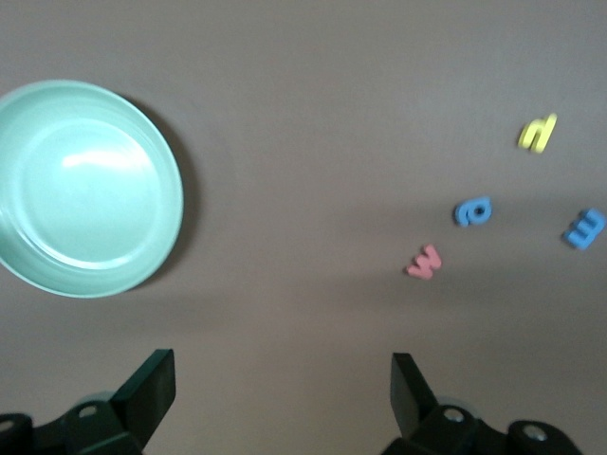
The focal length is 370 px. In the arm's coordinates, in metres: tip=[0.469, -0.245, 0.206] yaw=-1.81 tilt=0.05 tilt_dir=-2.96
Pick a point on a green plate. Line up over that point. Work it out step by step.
Green plate: at (91, 191)
Where the gripper would land: (292, 264)
Offset right in the picture: about -0.194 m
Offset up in the picture: about 0.078 m
Picture right, in the arm's axes = (cos(yaw), sin(yaw)) = (cos(-1.81), sin(-1.81)) = (-0.237, -0.972)
Picture up, in the arm's axes = (-sin(yaw), cos(yaw)) = (0.972, -0.237)
Move = offset right * picture right + offset up * picture up = -0.194 * (-0.237, -0.972) + 0.078 * (0.972, -0.237) = (0.122, 0.170) m
Goal = tip + move = (0.469, -0.245) + (0.122, 0.170) = (0.591, -0.075) m
Length of the move = sqrt(0.122^2 + 0.170^2) = 0.209 m
Lined up before moving (within 0.02 m)? 0.209 >= 0.02, so no
